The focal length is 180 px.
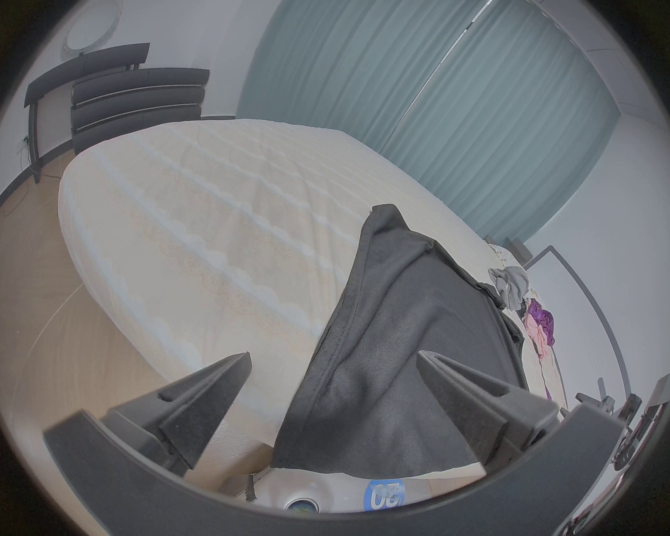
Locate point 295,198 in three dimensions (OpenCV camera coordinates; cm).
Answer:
(-5.8, -10.4, 25.7)

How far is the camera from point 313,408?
0.110m

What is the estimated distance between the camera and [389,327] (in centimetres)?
18.2

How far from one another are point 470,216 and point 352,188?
162.4 cm

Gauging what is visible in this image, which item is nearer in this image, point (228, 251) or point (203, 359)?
point (203, 359)

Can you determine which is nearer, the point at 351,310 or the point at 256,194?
the point at 351,310

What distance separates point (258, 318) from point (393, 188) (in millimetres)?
617

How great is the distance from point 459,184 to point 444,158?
0.260 meters

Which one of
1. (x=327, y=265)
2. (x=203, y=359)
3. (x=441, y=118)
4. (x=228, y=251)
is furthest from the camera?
(x=441, y=118)

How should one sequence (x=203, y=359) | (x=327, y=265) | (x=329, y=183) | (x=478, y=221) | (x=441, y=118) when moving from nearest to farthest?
(x=203, y=359) → (x=327, y=265) → (x=329, y=183) → (x=441, y=118) → (x=478, y=221)

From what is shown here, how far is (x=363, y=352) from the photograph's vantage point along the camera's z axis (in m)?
0.152

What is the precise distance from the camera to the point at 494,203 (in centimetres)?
124.4

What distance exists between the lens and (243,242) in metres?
0.171

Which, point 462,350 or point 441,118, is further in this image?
point 441,118

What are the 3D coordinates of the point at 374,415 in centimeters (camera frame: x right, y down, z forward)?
(3.3, 12.1, 12.1)

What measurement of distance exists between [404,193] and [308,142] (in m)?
0.393

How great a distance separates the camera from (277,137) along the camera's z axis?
0.416 meters

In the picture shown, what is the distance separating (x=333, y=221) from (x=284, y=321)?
0.170 metres

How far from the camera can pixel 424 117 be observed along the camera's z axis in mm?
1086

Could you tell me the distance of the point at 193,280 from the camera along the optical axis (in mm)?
126

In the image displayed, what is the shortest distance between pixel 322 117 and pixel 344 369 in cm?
187.7

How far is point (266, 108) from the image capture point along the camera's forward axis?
4.552 feet

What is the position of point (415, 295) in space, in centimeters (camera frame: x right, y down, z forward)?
(11.4, 3.8, 24.3)
